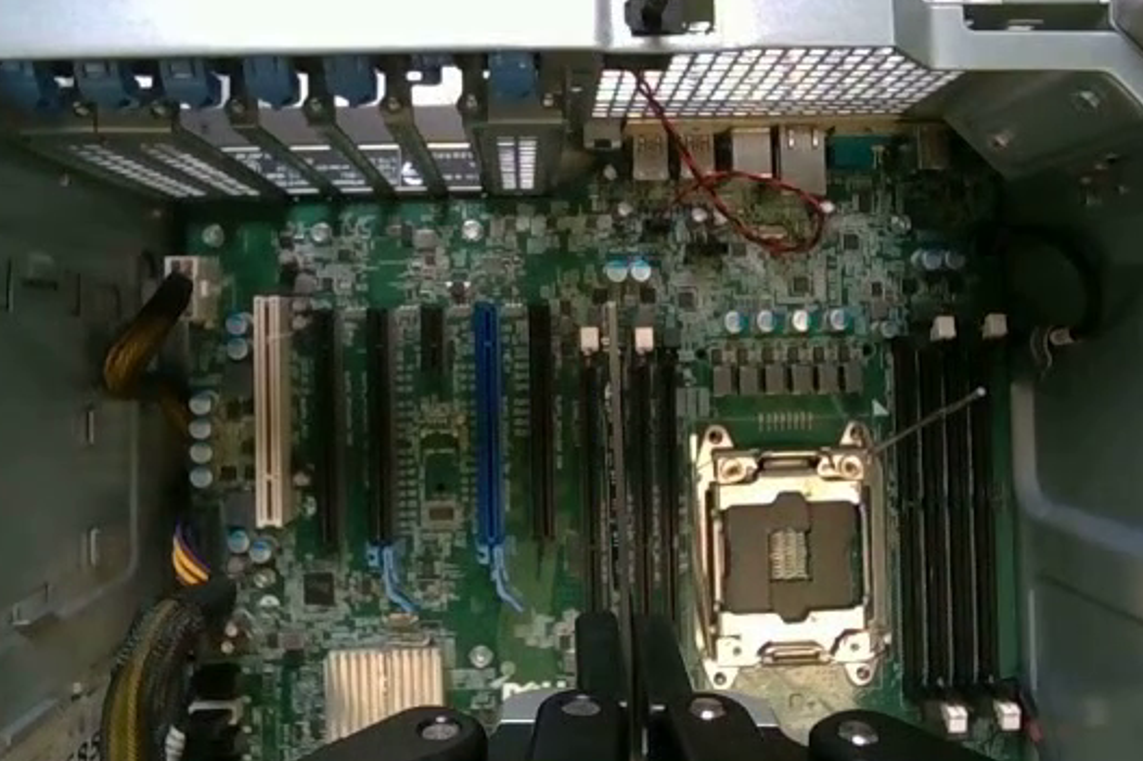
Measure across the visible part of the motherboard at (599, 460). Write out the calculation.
Real size ~ 31.5 cm
Edges: (190, 477), (1004, 444)
Size in the image = sqrt((1004 - 190)**2 + (477 - 444)**2) = 815 px
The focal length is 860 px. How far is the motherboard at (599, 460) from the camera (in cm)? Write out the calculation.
Distance from the camera = focal length * real size / size in the image = 860 * 31.5 / 815 = 33.2 cm
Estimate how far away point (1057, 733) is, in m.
0.312
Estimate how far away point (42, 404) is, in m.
0.242
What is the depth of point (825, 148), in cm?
32.9
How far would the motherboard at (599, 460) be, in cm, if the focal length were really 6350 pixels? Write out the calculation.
Distance from the camera = focal length * real size / size in the image = 6350 * 31.5 / 815 = 245.4 cm
